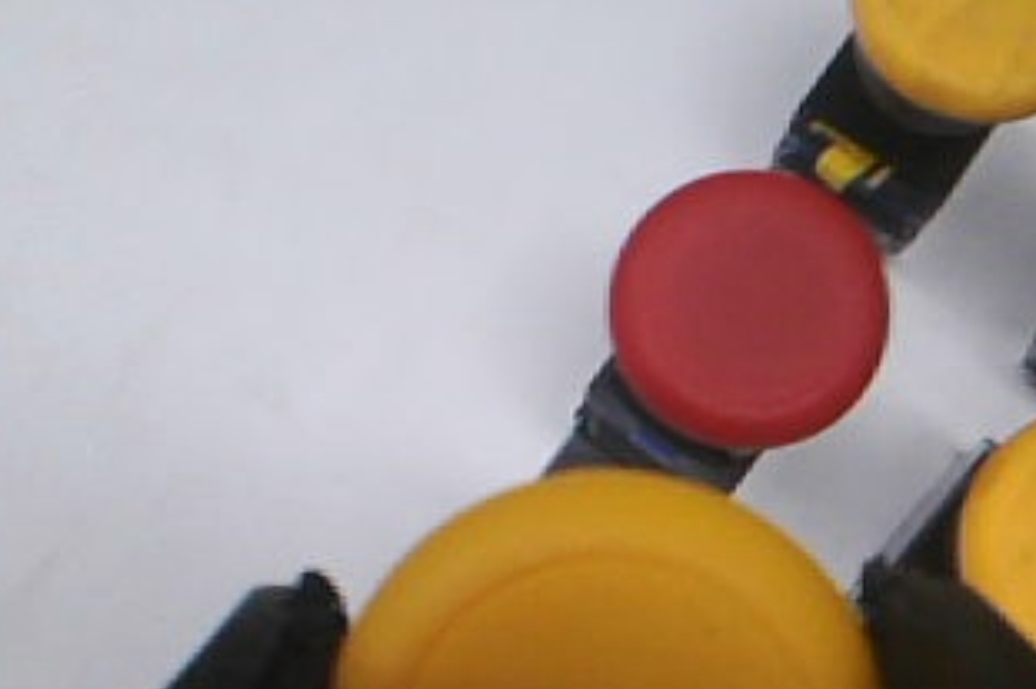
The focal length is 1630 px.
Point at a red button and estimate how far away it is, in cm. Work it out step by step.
Position in the image: (751, 291)
Opposite edges: (749, 171), (749, 451)
Span in pixels = 451 - 171 = 280 px
Physical span ≈ 3.8 cm
Depth = focal length * physical span / span in pixels = 1630 * 3.8 / 280 = 22.1 cm
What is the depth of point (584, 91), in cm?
30.4
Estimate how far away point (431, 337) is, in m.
0.293
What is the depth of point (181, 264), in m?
0.294
